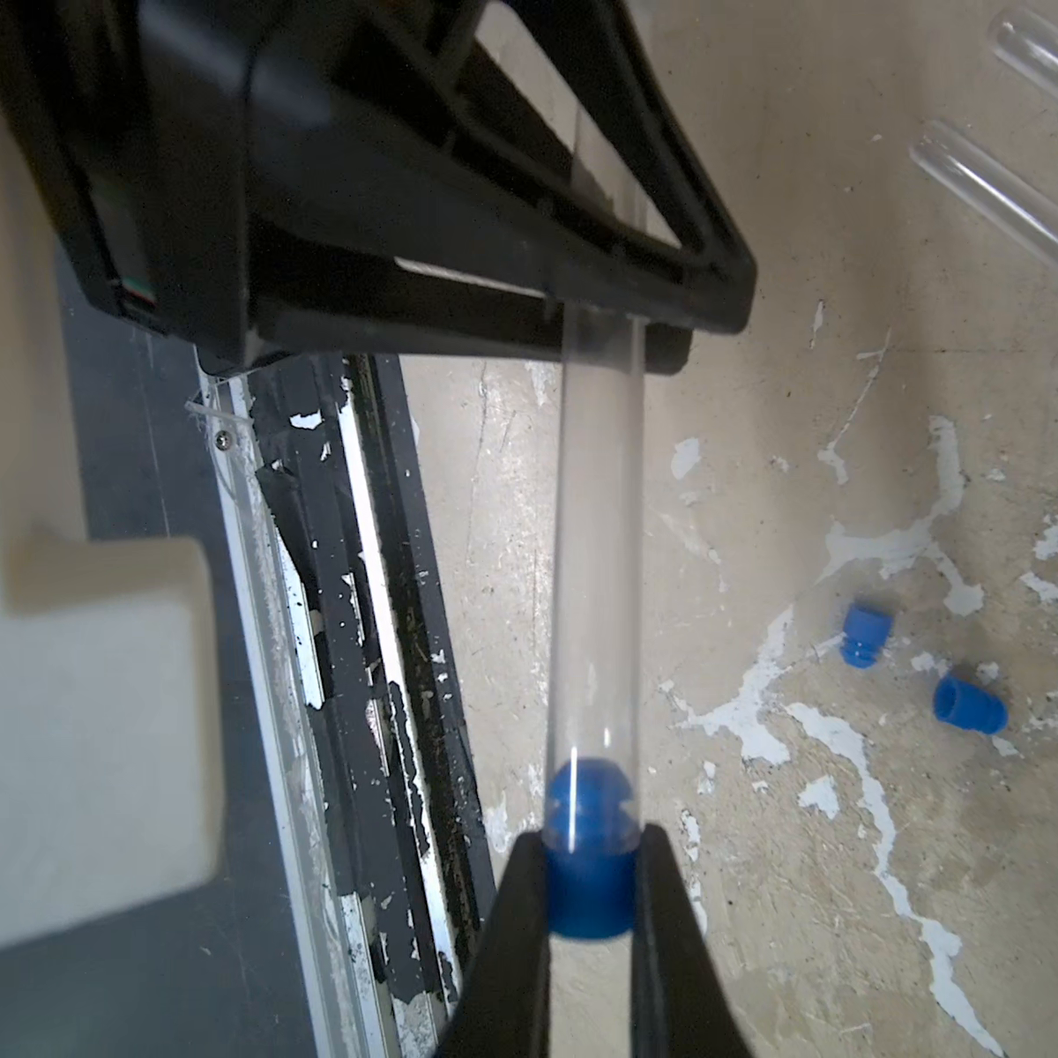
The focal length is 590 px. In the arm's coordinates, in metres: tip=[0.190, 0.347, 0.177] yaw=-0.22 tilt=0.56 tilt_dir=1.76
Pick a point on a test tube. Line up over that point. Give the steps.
Test tube: pixel (592, 831)
Spot straight below the gripper: (583, 865)
Error right in the image ~ 0.004 m
Error up in the image ~ 0.009 m
Image right, in the arm's axes = (cos(yaw), sin(yaw)) = (cos(-0.22), sin(-0.22)) = (0.976, -0.218)
Image up, in the arm's axes = (-sin(yaw), cos(yaw)) = (0.218, 0.976)
Move = error right * image right + error up * image up = 0.004 * (0.976, -0.218) + 0.009 * (0.218, 0.976) = (0.006, 0.008) m
Target = tip + move = (0.190, 0.347) + (0.006, 0.008) = (0.196, 0.355) m
Distance to move = sqrt(0.006**2 + 0.008**2) = 0.010 m
Lined up before the move (within 0.02 m)? 0.010 < 0.02, so yes
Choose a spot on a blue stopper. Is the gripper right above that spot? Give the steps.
Blue stopper: pixel (968, 707)
Spot straight below the gripper: (583, 865)
Error right in the image ~ 0.106 m
Error up in the image ~ -0.004 m
Image right, in the arm's axes = (cos(yaw), sin(yaw)) = (cos(-0.22), sin(-0.22)) = (0.976, -0.218)
Image up, in the arm's axes = (-sin(yaw), cos(yaw)) = (0.218, 0.976)
Move = error right * image right + error up * image up = 0.106 * (0.976, -0.218) + (-0.004) * (0.218, 0.976) = (0.103, -0.027) m
Target = tip + move = (0.190, 0.347) + (0.103, -0.027) = (0.293, 0.320) m
Distance to move = sqrt(0.103**2 + (-0.027)**2) = 0.106 m
Lined up (within 0.02 m)? 0.106 >= 0.02, so no
